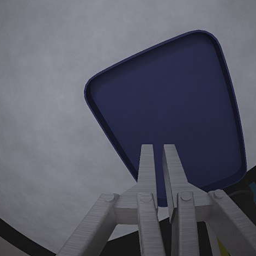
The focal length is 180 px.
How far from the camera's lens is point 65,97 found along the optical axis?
23.8 centimetres

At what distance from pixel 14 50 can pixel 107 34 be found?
5.71 inches

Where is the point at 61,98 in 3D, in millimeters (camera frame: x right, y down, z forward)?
(-96, -41, 239)

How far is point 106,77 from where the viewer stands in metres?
0.217

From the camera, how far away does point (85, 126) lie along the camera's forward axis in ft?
0.839

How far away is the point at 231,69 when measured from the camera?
0.194m

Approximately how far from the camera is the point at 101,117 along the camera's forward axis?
23.4 cm

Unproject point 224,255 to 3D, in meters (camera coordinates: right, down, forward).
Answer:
(0.736, 1.017, 0.991)

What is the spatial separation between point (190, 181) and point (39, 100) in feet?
0.916

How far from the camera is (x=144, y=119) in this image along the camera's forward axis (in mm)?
237

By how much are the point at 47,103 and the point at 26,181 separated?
8.20 inches

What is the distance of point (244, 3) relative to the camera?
15.0 cm

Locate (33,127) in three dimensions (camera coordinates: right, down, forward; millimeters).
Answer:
(-158, -1, 268)

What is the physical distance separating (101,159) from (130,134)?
70 mm

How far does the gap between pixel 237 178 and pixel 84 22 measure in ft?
1.093

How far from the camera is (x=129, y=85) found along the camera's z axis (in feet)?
0.716

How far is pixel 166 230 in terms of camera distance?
165.1cm
